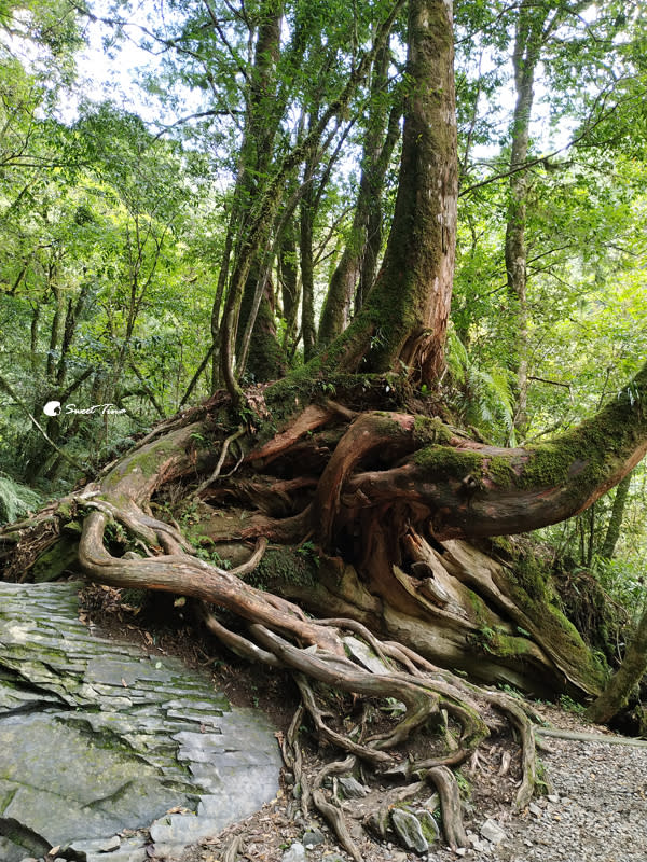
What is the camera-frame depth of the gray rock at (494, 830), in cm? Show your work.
Edge pixels: (482, 823), (502, 842)
Real size across the view: about 15.1 cm
Size in the image = sqrt((502 - 482)^2 + (842 - 823)^2) = 28 px
Focal length: about 500 px
Depth = focal length * real size / size in the image = 500 * 15.1 / 28 = 269.6 cm
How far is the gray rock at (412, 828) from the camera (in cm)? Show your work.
Edge pixels: (399, 808), (420, 855)
Real size across the view: about 28.0 cm
Size in the image = sqrt((420 - 399)^2 + (855 - 808)^2) = 51 px
Depth = focal length * real size / size in the image = 500 * 28.0 / 51 = 274.5 cm
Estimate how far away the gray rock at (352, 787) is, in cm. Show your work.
Edge pixels: (338, 789), (368, 789)
Real size across the view: about 18.1 cm
Size in the image = 368 - 338 = 30 px
Depth = focal length * real size / size in the image = 500 * 18.1 / 30 = 301.7 cm
